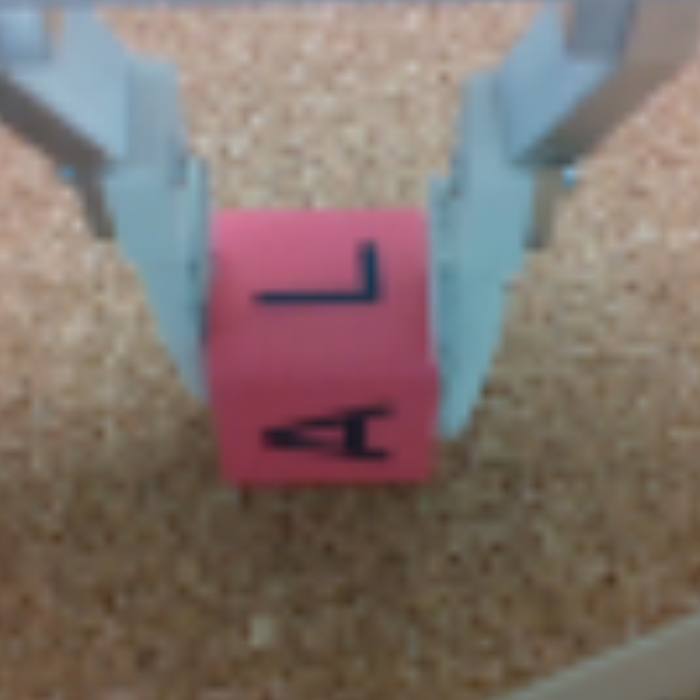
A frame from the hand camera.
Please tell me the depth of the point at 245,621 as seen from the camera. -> about 17.4 centimetres
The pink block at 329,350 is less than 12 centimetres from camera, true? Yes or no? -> no
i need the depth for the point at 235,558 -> about 18.1 centimetres
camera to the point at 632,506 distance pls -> about 18.4 centimetres
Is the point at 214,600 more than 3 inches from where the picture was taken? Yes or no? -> yes
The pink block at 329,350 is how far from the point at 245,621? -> about 4.6 centimetres
